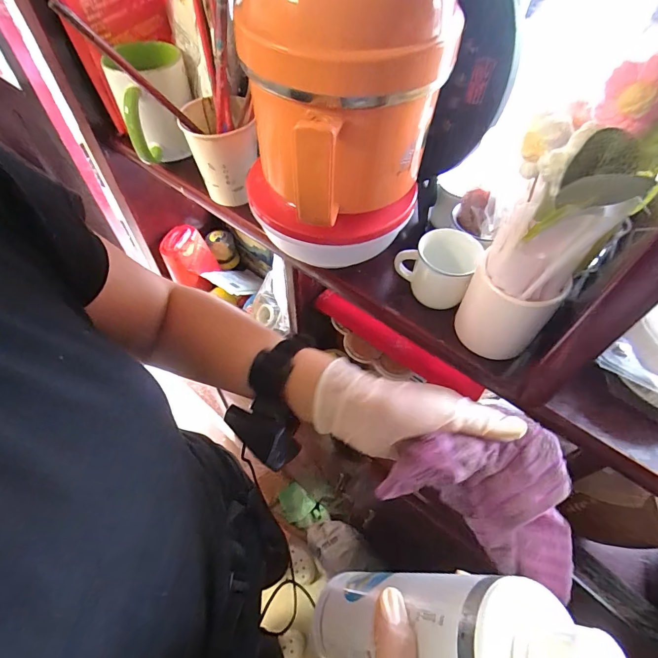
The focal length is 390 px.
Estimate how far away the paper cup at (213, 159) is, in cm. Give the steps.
Edge pixels: (200, 98), (246, 204)
True span ~ 12.0 cm
Span in the image = sqrt((246 - 200)**2 + (204 - 98)**2) = 116 px
Distance = focal length * true span / span in the image = 390 * 12.0 / 116 = 40.3 cm
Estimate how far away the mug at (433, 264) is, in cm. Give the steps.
Edge pixels: (412, 294), (481, 244)
True span ~ 7.5 cm
Span in the image = sqrt((481 - 412)**2 + (294 - 244)**2) = 85 px
Distance = focal length * true span / span in the image = 390 * 7.5 / 85 = 34.4 cm
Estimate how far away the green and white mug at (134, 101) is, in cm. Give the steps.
Edge pixels: (137, 41), (167, 163)
True span ~ 14.3 cm
Span in the image = sqrt((167 - 137)**2 + (163 - 41)**2) = 126 px
Distance = focal length * true span / span in the image = 390 * 14.3 / 126 = 44.3 cm
